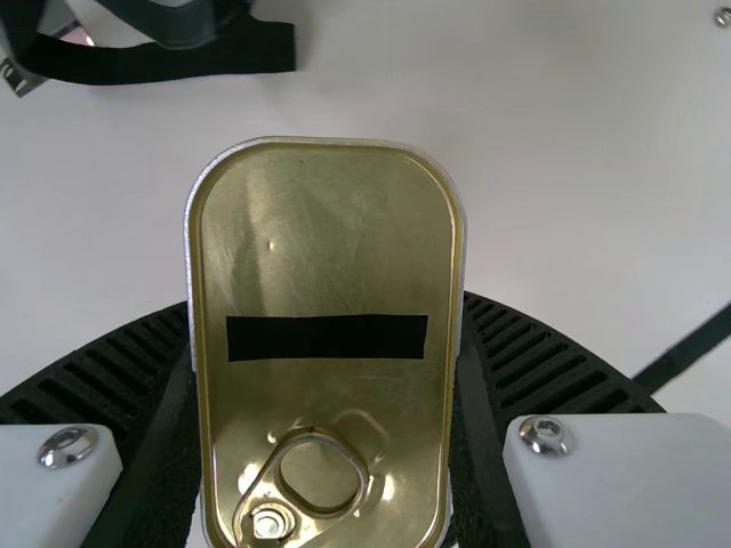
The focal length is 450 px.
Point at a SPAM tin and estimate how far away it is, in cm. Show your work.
Location: (327, 251)
Endpoints: (191, 342), (459, 342)
Size in the image = 459 - 191 = 268 px
Physical size: about 5.4 cm
Depth = focal length * physical size / size in the image = 450 * 5.4 / 268 = 9.1 cm
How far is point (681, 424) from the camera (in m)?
0.06
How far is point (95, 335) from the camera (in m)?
0.28
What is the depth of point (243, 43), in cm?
28.2
